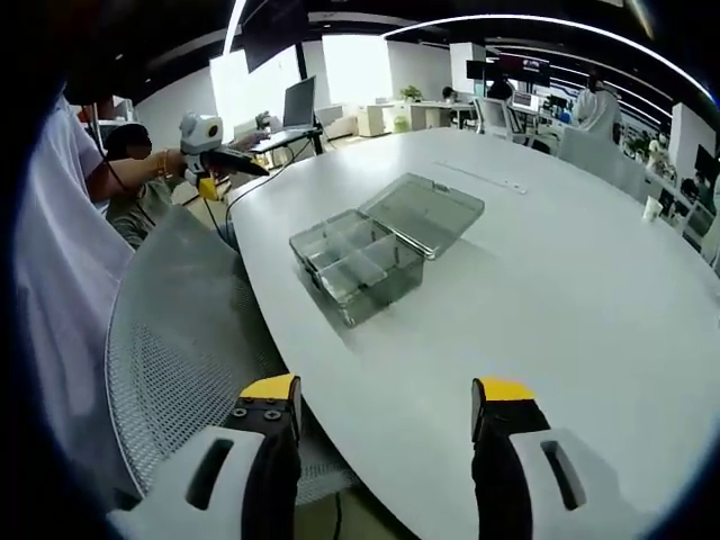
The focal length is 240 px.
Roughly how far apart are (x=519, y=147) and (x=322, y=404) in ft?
4.057

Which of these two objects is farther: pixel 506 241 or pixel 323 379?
pixel 506 241

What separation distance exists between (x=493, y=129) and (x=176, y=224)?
8.661 ft

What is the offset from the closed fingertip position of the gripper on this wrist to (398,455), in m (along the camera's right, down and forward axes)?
(0.007, 0.102, 0.033)

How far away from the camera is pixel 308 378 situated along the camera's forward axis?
0.734ft

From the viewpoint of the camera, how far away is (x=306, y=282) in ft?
1.086

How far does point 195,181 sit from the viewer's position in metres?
0.289

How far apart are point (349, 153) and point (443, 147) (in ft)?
1.234

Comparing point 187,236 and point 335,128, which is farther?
point 335,128

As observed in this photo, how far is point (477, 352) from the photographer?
8.89 inches

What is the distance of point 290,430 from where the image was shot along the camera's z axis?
0.068 meters

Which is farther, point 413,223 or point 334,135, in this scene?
point 334,135

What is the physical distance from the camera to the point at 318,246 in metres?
0.313

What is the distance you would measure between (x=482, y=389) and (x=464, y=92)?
5361mm

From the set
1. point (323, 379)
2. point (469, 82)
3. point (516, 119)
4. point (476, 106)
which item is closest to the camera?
point (323, 379)

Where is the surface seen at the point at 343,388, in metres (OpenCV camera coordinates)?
(-0.033, 0.115, 0.214)

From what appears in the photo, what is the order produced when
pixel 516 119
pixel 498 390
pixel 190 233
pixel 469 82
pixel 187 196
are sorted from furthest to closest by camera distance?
pixel 469 82, pixel 187 196, pixel 516 119, pixel 190 233, pixel 498 390

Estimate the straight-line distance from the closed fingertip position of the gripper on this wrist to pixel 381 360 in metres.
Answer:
0.112

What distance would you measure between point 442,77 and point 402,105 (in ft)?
8.636

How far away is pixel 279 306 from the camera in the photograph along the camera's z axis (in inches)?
11.94

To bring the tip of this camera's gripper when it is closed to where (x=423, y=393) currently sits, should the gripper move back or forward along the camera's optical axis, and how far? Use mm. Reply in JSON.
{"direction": "forward", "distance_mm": 75}

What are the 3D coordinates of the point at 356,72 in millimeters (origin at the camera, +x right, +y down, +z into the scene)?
(-450, -4270, 3707)

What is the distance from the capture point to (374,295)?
0.848 ft

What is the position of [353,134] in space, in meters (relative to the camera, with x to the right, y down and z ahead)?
(-0.515, -3.057, 4.596)

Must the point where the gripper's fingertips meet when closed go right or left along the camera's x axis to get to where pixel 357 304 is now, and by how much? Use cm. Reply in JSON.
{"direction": "left", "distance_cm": 3.2}

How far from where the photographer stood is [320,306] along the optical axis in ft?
0.972

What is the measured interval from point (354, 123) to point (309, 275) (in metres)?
5.262
